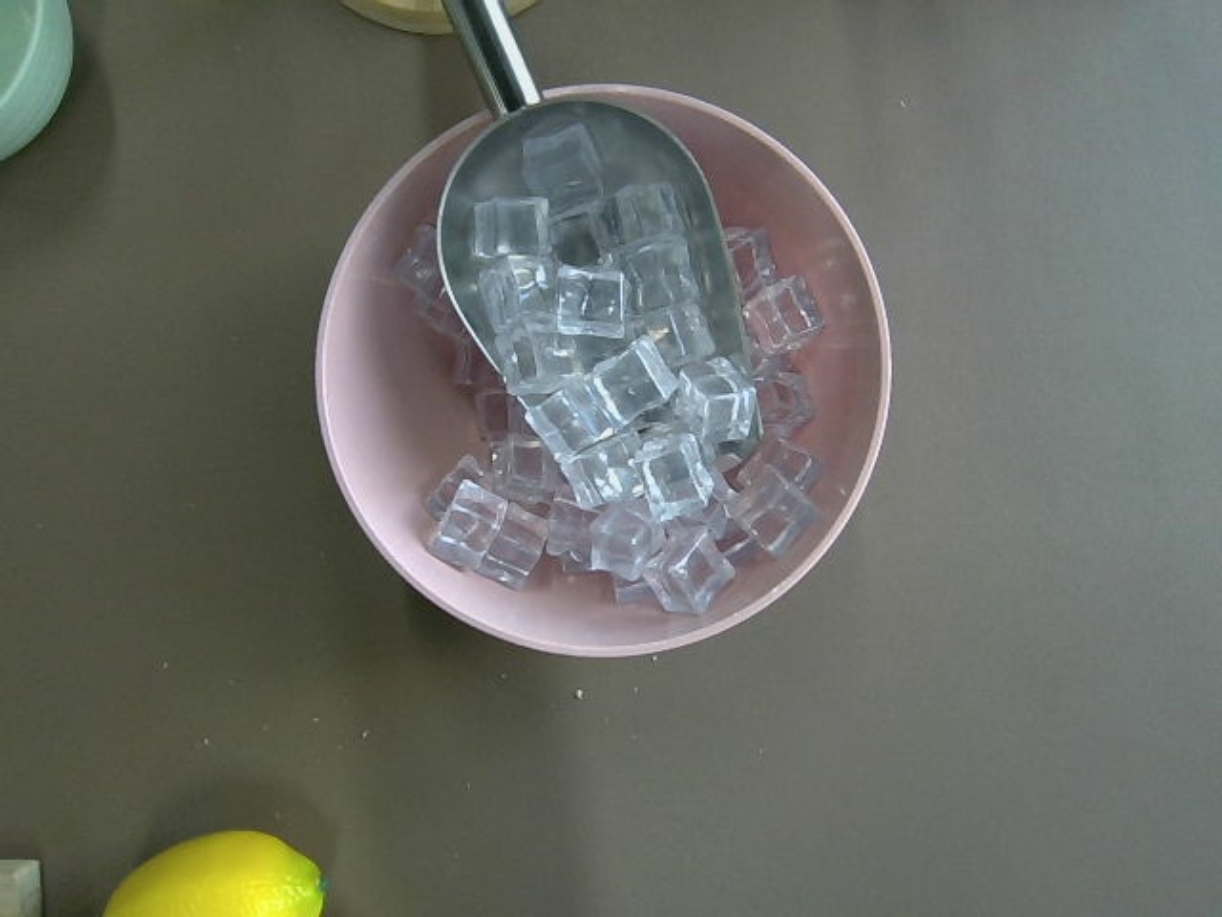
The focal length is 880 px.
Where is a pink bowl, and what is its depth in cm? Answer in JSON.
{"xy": [369, 490], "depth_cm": 31.8}
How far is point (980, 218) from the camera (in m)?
0.403
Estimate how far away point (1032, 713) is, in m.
0.390
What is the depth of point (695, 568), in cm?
32.2
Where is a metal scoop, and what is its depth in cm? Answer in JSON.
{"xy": [478, 180], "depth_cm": 30.9}
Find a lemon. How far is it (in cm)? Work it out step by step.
Pixel: (216, 875)
Endpoints: (132, 873), (319, 873)
Span in the image = 319 - 132 = 187 px
True span ≈ 7.4 cm
Depth = focal length * true span / span in the image = 880 * 7.4 / 187 = 34.8 cm
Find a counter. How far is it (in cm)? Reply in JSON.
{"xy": [1032, 767], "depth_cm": 38.9}
